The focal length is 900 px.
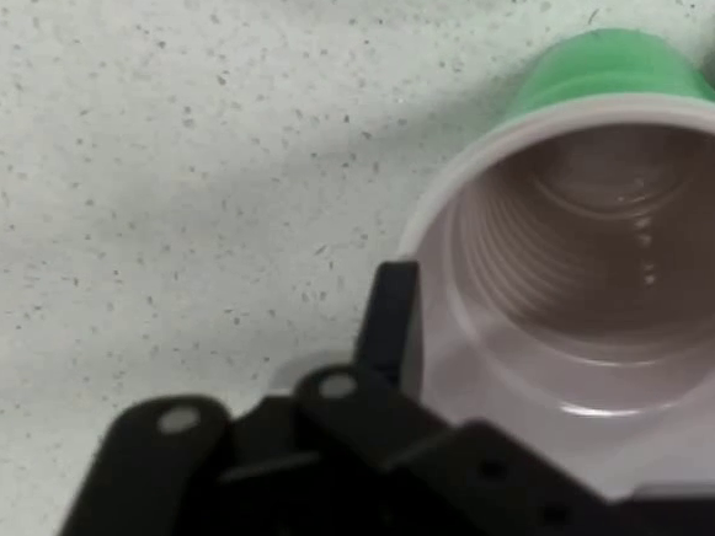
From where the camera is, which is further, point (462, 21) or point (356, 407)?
point (462, 21)

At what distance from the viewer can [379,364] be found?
12.7 cm

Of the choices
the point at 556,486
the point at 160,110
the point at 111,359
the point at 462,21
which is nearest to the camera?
the point at 556,486

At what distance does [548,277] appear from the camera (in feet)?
0.775

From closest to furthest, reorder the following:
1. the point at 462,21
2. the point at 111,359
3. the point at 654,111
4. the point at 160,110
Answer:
1. the point at 654,111
2. the point at 462,21
3. the point at 160,110
4. the point at 111,359

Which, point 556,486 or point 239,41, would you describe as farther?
point 239,41

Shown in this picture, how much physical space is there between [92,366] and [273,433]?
268mm

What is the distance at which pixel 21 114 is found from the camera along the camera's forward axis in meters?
0.322

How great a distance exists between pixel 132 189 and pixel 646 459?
206mm

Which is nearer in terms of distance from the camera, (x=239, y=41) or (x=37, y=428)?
(x=239, y=41)

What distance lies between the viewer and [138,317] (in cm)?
35.4

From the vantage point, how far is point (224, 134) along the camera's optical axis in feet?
1.012

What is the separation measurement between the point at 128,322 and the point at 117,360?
1.9cm

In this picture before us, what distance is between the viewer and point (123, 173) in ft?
1.065

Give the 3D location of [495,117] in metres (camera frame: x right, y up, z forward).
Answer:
(0.044, 0.048, 0.283)

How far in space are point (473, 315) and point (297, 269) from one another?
12.9cm

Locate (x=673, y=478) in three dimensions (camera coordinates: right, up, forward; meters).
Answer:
(0.066, -0.044, 0.185)

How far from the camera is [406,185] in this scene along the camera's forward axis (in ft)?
0.993

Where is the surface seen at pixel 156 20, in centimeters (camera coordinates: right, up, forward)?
(-6.3, 7.9, 29.4)

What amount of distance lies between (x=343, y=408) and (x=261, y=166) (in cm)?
20.6

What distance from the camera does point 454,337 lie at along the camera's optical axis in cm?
19.9

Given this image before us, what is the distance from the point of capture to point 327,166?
305mm

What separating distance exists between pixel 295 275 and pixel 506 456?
0.239m
